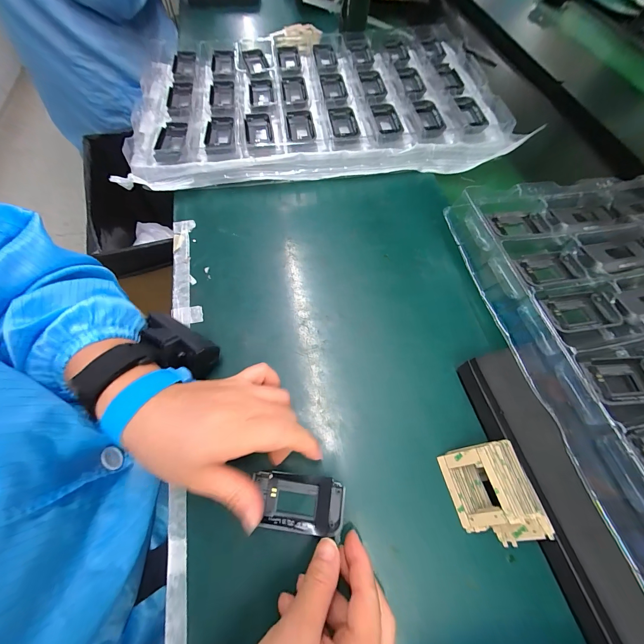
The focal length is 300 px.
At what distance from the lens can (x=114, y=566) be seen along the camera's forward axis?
210mm

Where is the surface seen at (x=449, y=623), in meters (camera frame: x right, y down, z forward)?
(0.091, 0.215, 0.215)

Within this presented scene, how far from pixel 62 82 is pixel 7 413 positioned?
0.80 metres

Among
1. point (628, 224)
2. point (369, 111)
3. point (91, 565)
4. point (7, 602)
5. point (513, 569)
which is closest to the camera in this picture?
point (7, 602)

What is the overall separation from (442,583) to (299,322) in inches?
9.59

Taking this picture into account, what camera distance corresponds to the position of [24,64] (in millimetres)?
616

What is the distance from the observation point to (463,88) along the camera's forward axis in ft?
1.38

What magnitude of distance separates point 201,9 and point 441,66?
46.5 cm

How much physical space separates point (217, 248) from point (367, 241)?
0.18 m

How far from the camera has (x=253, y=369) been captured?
25.6cm

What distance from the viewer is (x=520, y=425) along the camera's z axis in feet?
0.79

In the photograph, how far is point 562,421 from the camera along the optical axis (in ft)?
0.79

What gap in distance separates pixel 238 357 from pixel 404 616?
24.1 cm

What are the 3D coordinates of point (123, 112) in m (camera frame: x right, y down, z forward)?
(-0.439, -0.465, 0.646)

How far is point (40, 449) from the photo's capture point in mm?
182

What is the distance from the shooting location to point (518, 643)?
8.21 inches

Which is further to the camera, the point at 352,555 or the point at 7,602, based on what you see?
the point at 352,555

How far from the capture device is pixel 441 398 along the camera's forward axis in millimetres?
276

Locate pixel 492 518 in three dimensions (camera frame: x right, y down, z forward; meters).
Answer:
(0.129, 0.149, 0.227)

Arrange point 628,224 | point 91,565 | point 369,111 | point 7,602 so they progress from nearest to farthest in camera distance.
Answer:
point 7,602 → point 91,565 → point 628,224 → point 369,111

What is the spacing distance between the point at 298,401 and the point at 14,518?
7.40 inches

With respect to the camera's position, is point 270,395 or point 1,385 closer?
point 1,385

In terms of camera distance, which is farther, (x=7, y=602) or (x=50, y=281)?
(x=50, y=281)
